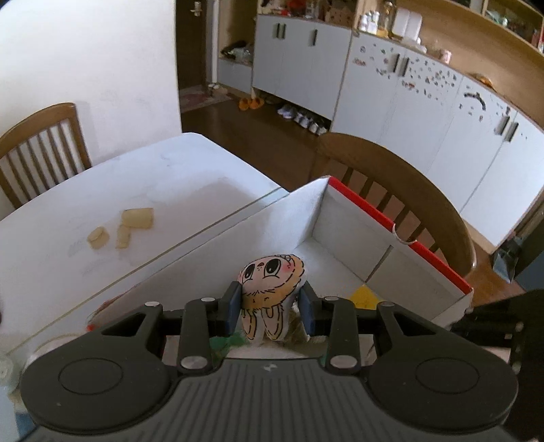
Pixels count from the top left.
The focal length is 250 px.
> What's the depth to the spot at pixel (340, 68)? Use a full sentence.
The camera sees the spot at pixel (340, 68) at a depth of 1596 mm.
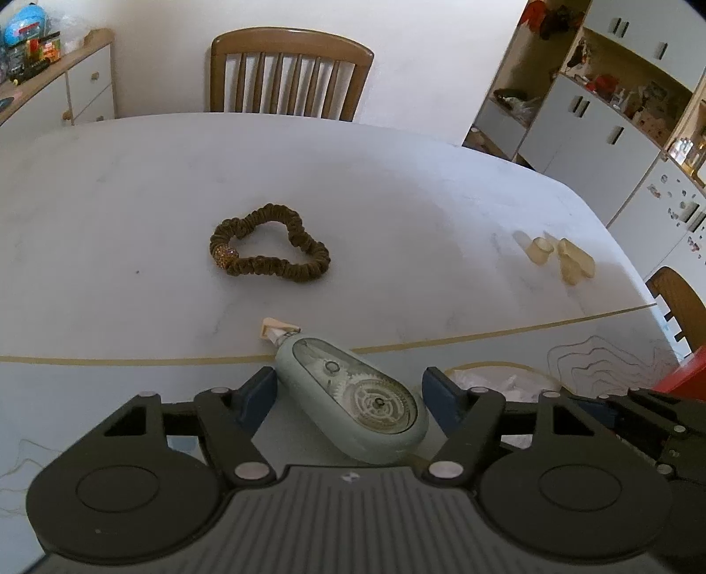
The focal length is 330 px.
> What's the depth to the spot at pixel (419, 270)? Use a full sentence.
The camera sees the spot at pixel (419, 270) at a depth of 248 mm.
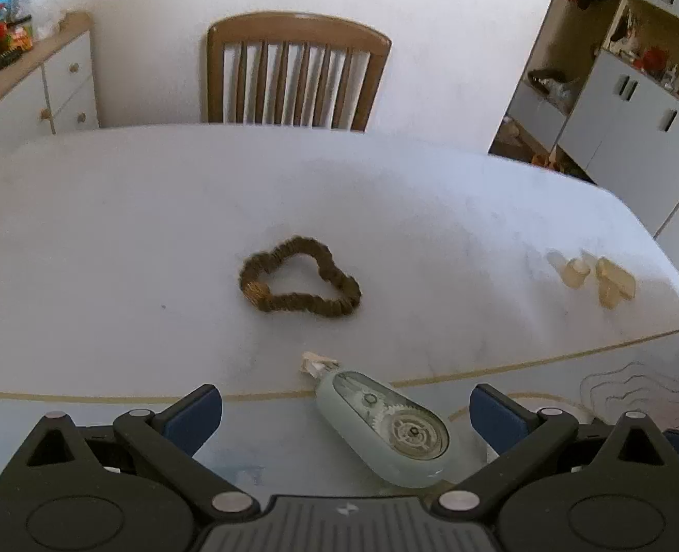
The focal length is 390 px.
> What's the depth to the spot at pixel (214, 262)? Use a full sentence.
The camera sees the spot at pixel (214, 262) at a depth of 266 mm.
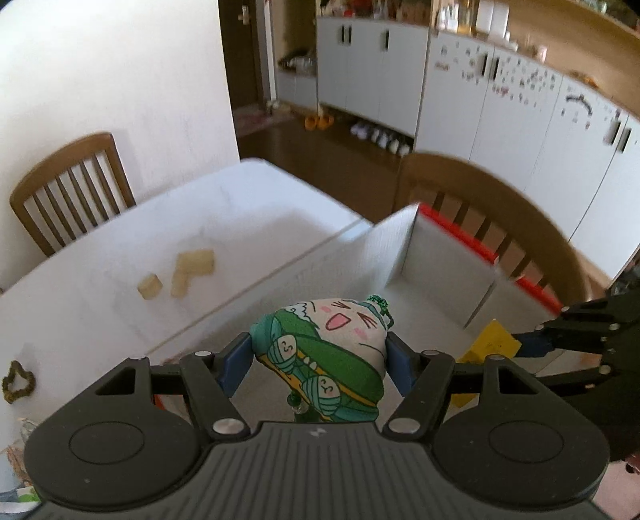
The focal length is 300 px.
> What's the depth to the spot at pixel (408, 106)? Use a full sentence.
The camera sees the spot at pixel (408, 106) at a depth of 1752 mm.
